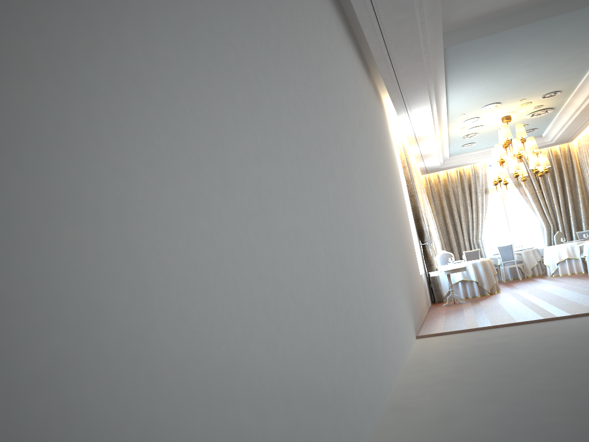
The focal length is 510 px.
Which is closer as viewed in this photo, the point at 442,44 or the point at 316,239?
the point at 316,239

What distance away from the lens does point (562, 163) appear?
55.7 ft

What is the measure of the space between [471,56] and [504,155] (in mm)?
4639

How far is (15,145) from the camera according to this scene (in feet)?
3.20

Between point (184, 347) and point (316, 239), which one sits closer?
point (184, 347)

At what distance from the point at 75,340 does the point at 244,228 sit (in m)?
1.01

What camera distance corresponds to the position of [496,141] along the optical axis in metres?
16.1

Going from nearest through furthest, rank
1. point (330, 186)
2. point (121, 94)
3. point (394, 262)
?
point (121, 94), point (330, 186), point (394, 262)

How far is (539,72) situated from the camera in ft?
33.5

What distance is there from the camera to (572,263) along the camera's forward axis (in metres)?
13.7

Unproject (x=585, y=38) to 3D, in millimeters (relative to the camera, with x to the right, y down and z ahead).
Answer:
(5059, -3162, 8858)

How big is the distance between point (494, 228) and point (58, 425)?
25.0 m

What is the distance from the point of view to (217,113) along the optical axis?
195 centimetres

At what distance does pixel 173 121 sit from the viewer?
161 cm

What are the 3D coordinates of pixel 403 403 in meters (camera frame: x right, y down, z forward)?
(0.85, 1.43, 4.00)

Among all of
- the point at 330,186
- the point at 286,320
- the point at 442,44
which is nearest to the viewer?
the point at 286,320

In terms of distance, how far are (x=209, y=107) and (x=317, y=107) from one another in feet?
6.76

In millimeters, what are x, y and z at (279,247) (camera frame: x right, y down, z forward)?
(-70, 120, 2334)

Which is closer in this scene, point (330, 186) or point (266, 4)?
point (266, 4)

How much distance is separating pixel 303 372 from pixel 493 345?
4180 mm

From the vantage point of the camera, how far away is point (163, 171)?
1480mm

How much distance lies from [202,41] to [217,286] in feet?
3.14

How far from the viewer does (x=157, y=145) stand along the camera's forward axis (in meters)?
1.48
